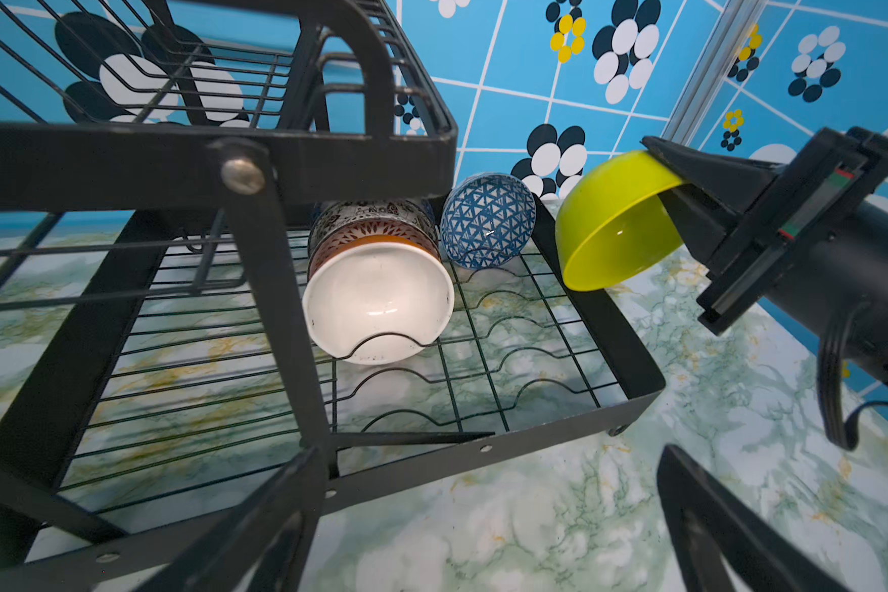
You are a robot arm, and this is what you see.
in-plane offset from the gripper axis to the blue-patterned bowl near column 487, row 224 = right by 0.004 m and down by 0.054 m
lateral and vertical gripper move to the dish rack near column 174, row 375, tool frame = left by 0.254 m and down by 0.108 m
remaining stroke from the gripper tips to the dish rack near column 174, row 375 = 0.149 m
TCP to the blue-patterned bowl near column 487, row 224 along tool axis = 0.343 m
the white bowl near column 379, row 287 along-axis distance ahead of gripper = 0.212 m
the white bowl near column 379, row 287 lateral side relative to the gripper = left
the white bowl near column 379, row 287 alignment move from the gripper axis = left by 0.097 m and down by 0.066 m
